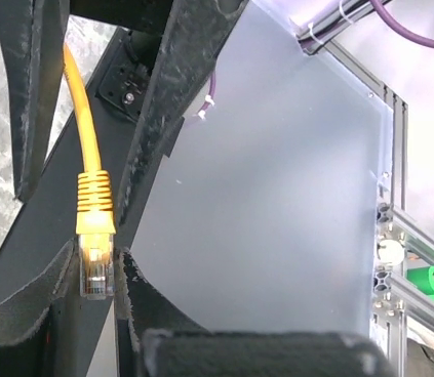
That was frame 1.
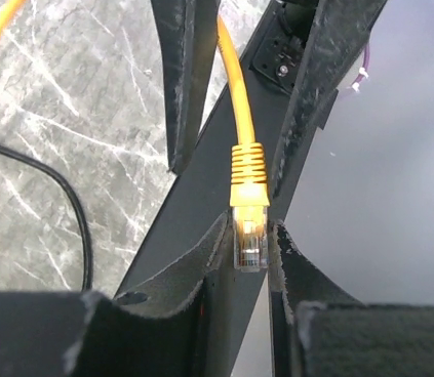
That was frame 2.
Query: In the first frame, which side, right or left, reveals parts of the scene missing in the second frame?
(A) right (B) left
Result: A
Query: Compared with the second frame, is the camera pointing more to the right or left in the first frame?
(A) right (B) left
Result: A
